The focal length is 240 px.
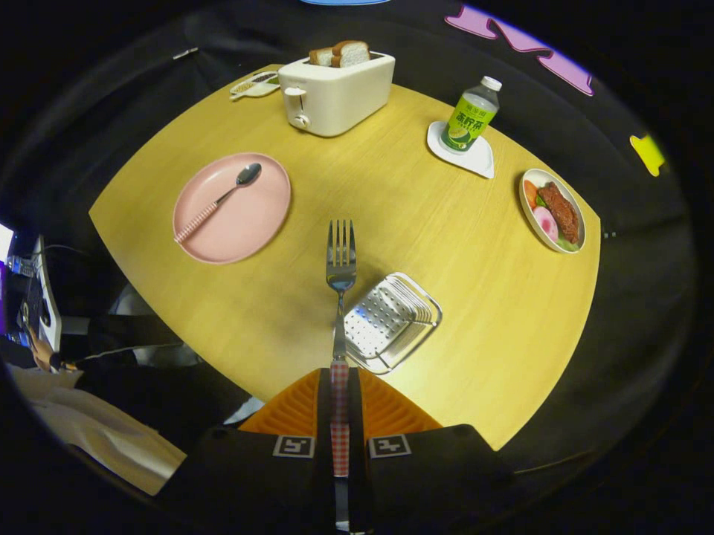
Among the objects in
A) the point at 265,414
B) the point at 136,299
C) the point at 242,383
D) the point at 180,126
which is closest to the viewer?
the point at 265,414

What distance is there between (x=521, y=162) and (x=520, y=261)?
27.8 centimetres

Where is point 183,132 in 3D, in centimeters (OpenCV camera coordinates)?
(-39.9, -37.6, 37.5)

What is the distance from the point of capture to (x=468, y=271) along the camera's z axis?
1.097 feet

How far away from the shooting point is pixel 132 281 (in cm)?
29.5

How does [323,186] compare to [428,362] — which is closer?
[428,362]

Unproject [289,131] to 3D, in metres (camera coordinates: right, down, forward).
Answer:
(-0.123, -0.299, 0.385)

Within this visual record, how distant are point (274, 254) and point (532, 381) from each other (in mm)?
493

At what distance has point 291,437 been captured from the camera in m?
0.061

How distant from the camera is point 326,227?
1.110 ft

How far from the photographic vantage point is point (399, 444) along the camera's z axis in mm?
58

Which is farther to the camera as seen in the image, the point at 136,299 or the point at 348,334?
the point at 136,299

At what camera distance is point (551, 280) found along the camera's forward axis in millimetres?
340

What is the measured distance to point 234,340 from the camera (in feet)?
0.947

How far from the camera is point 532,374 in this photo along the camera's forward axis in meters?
0.300

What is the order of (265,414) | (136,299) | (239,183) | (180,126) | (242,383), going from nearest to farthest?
(265,414)
(242,383)
(239,183)
(180,126)
(136,299)

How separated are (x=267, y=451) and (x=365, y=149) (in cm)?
44.8

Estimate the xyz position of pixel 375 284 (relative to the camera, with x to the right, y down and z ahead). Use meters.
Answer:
(0.025, 0.025, 0.322)

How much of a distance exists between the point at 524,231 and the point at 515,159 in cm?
20.8

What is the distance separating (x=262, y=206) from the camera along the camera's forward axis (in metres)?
0.334

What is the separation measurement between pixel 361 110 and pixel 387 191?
192 mm

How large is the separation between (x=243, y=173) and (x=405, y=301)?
13.09 inches

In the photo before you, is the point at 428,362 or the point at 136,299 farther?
the point at 136,299
